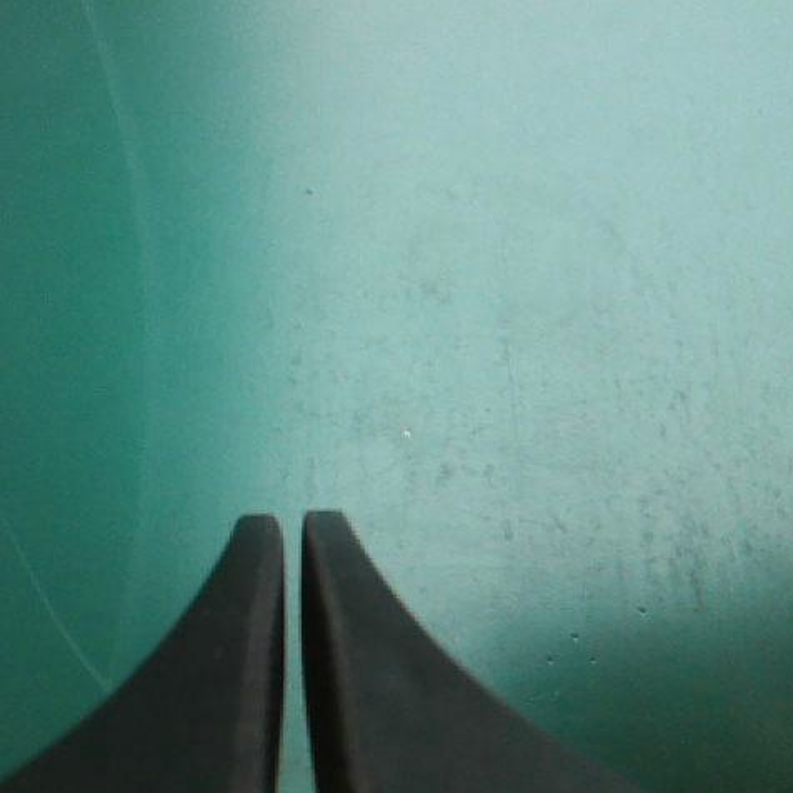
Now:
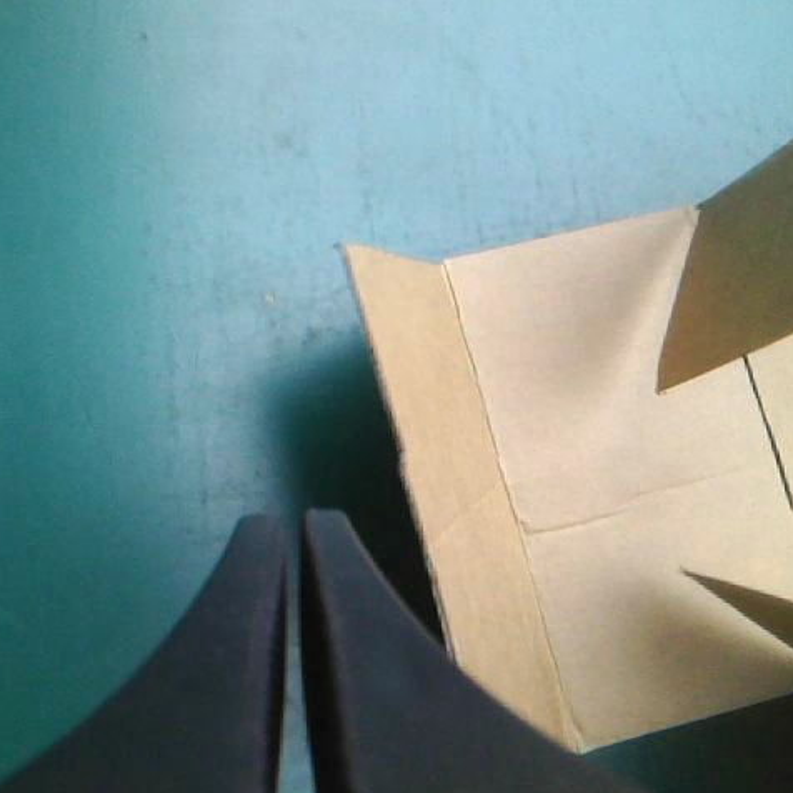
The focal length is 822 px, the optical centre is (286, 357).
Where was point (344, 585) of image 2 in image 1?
on the gripper
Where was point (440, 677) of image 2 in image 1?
on the gripper
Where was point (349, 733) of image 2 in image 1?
on the gripper
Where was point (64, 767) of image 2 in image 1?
on the gripper
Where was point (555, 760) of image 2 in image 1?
on the gripper
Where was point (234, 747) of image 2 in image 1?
on the gripper
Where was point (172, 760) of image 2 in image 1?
on the gripper
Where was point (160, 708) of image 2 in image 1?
on the gripper
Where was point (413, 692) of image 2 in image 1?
on the gripper
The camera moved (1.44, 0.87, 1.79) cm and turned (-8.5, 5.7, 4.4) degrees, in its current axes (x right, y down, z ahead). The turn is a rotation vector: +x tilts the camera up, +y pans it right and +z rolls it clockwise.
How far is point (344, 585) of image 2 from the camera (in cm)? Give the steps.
In image 1: it moves with the camera, so can't triangulate
Depth ≈ 9.3 cm
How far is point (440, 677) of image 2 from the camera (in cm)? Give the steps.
In image 1: it moves with the camera, so can't triangulate
Depth ≈ 7.6 cm
